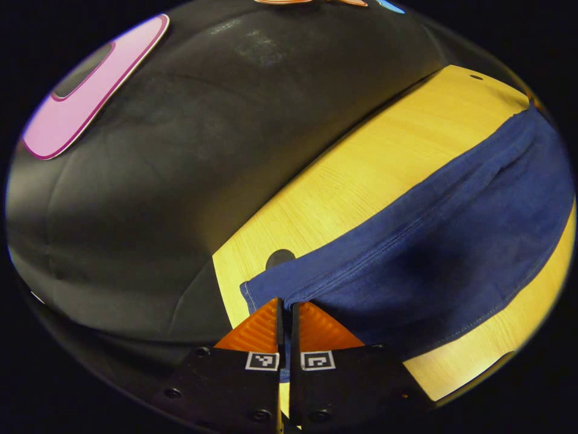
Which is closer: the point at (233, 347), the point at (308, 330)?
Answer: It's the point at (233, 347).
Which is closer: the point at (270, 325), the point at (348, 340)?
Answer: It's the point at (348, 340).
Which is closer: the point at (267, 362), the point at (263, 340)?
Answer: It's the point at (267, 362).
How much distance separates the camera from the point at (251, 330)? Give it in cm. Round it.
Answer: 9 cm.
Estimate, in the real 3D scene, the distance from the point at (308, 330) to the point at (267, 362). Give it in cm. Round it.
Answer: Estimated: 4 cm.
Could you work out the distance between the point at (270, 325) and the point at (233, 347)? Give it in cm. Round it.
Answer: Somewhere around 3 cm.
